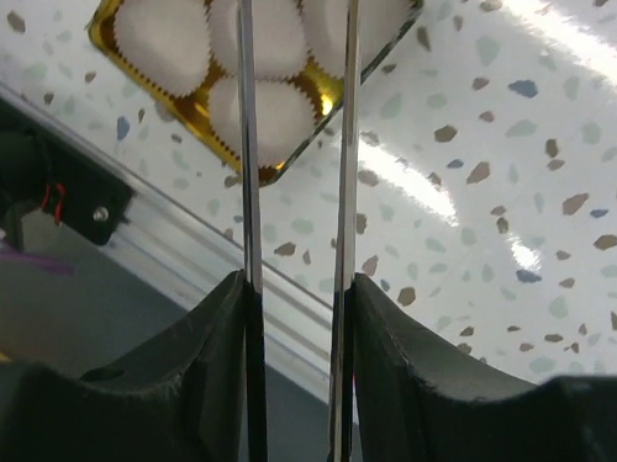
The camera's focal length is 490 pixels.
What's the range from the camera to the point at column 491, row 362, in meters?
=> 0.421 m.
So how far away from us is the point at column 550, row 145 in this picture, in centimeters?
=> 34.7 cm.
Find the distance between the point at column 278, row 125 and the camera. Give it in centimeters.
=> 35.9 cm.
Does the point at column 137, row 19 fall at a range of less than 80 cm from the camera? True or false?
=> True.
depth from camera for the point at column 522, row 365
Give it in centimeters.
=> 41.5 cm.
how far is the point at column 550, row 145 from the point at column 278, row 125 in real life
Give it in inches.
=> 7.8 in.
